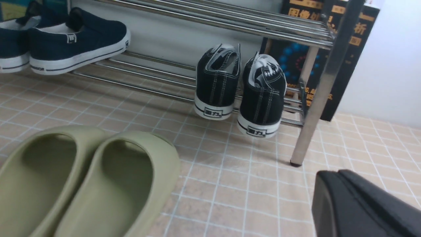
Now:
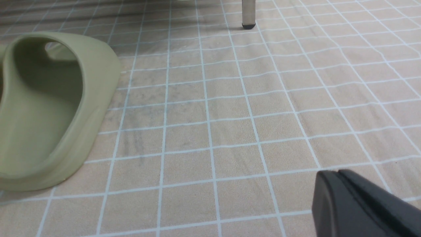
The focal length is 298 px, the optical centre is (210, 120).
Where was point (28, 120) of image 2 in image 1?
[96, 206]
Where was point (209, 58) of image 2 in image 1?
[254, 186]
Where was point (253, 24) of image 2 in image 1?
[301, 164]
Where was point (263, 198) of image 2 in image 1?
out of view
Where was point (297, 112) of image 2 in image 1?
out of view
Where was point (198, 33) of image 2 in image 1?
[250, 156]
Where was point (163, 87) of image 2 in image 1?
[209, 204]
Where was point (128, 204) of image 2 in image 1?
out of view
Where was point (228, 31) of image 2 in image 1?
[276, 163]
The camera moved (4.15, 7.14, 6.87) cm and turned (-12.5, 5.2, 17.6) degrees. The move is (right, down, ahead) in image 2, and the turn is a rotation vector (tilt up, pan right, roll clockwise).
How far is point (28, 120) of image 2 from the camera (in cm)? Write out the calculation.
Match in image 1: (96, 206)
Lens distortion: small
Without the rotation = (96, 206) rotated by (12.5, -5.2, -17.6) degrees = (92, 175)
Parallax in x = 92 − 28 = 64 px
Pixels from centre = 92 − 210 = -118 px
Depth = (focal length × move right − pixels from centre × move ahead) / parallax = (298 × 4.15 − (-118) × 6.87) / 64 = (1236.7 − (-810.66)) / 64 = 2047.36 / 64 = 32.0 cm
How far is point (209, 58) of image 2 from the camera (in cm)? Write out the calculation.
Match in image 1: (254, 186)
Lens distortion: small
Without the rotation = (254, 186) rotated by (12.5, -5.2, -17.6) degrees = (234, 109)
Parallax in y = 109 − 58 = 51 px
Pixels from centre = 109 − 120 = -11 px
Depth = (focal length × move down − pixels from centre × move ahead) / parallax = (298 × 7.14 − (-11) × 6.87) / 51 = (2127.72 − (-75.57)) / 51 = 2203.29 / 51 = 43.2 cm
